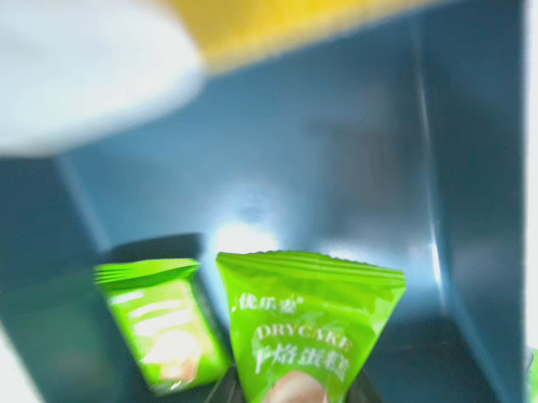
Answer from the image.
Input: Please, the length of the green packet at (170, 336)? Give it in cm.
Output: 7.6
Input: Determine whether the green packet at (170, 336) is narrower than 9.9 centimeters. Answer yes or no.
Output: yes
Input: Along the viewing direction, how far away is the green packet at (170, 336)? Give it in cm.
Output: 16.0
